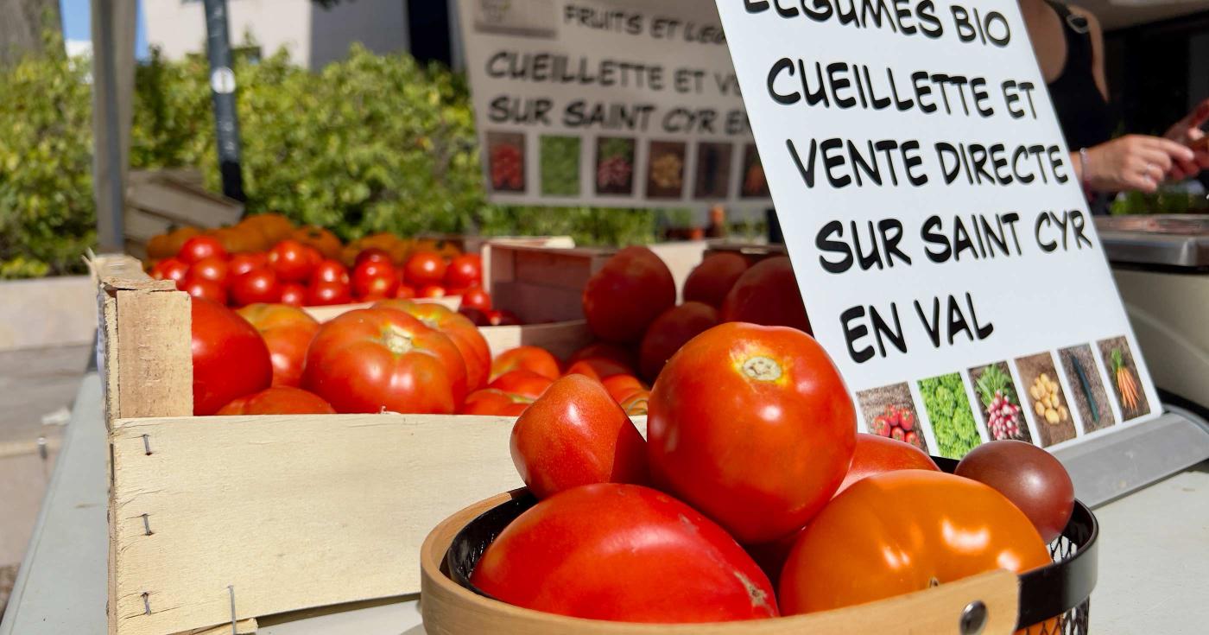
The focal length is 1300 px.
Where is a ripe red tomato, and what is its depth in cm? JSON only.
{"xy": [623, 560], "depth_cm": 43.0}
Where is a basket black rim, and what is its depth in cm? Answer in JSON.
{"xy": [1035, 583], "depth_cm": 42.0}
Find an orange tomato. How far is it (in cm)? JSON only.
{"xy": [906, 540], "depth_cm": 43.7}
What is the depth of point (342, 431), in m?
0.639
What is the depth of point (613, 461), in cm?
51.1
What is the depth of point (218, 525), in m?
0.618
